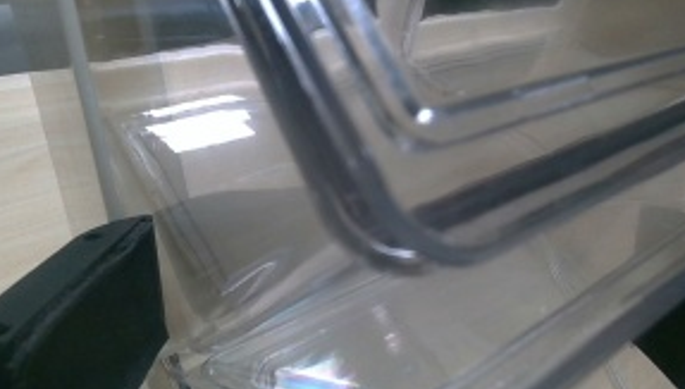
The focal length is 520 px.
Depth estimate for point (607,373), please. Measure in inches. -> Approx. 10.6 in
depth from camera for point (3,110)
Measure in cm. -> Approx. 35.0 cm
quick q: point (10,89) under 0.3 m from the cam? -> Nope
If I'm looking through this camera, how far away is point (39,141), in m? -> Approx. 0.333 m
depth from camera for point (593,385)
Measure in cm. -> Approx. 26.4 cm
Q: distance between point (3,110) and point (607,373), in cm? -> Approx. 40.7 cm
